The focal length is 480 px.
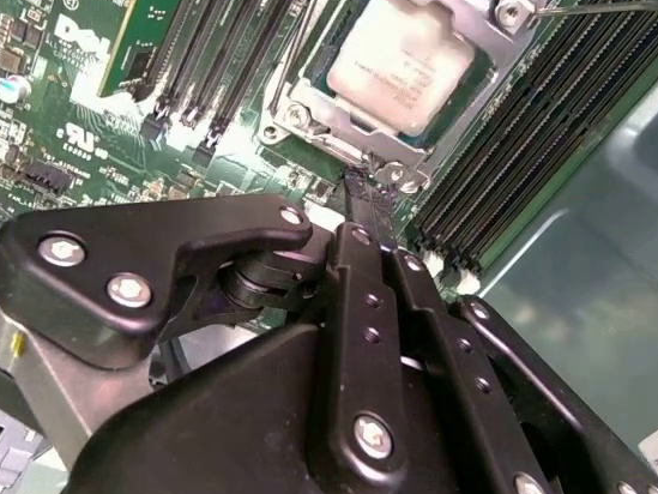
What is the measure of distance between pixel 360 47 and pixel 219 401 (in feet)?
0.452

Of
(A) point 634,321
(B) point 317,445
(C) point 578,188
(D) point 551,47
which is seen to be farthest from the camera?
(C) point 578,188

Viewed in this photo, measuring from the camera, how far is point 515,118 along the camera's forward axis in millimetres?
188

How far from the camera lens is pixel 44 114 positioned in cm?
18.1

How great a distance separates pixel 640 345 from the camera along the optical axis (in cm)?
14.7

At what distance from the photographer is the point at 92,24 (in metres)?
0.165

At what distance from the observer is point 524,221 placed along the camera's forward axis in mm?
211

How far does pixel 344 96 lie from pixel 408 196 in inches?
2.08

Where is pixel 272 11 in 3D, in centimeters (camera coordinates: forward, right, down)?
(16.4, -2.0, -8.2)

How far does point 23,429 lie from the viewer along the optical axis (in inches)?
8.08

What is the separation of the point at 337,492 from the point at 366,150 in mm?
146

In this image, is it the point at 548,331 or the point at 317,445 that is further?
the point at 548,331

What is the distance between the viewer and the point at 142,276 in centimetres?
7.4

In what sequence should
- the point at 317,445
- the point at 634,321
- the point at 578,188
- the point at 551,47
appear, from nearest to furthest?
the point at 317,445
the point at 634,321
the point at 551,47
the point at 578,188

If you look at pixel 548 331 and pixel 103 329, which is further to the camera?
pixel 548 331

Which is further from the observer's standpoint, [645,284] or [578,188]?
[578,188]

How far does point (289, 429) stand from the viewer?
67 millimetres

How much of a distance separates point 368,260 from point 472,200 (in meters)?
0.105

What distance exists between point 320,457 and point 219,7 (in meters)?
0.153

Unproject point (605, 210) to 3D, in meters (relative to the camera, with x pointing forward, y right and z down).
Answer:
(0.182, 0.105, -0.014)

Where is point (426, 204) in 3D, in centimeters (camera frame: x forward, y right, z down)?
(20.6, 4.2, -1.8)

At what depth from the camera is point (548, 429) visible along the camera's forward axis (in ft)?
0.321

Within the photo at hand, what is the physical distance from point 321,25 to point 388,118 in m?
0.041
